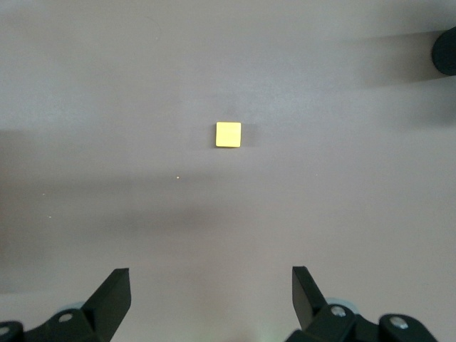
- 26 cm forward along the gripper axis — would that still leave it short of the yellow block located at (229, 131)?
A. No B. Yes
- B. Yes
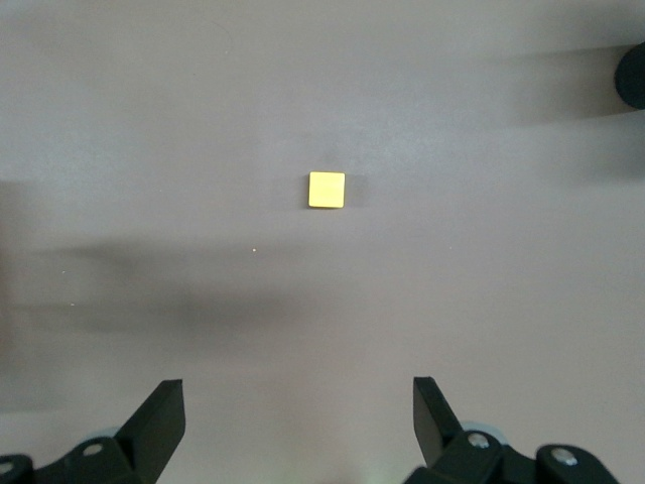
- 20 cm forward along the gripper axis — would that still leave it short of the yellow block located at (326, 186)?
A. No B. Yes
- B. Yes
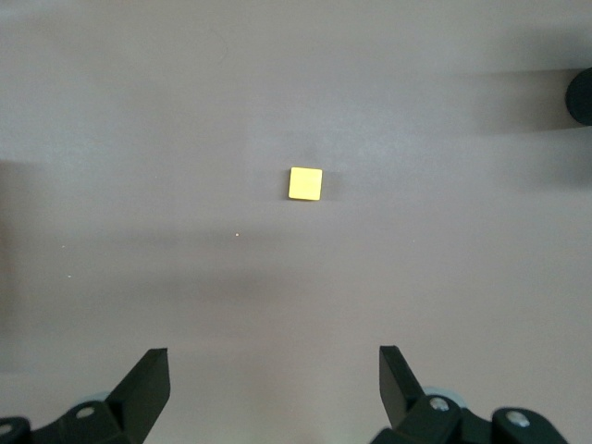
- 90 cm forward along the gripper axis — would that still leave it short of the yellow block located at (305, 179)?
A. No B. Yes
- A. No
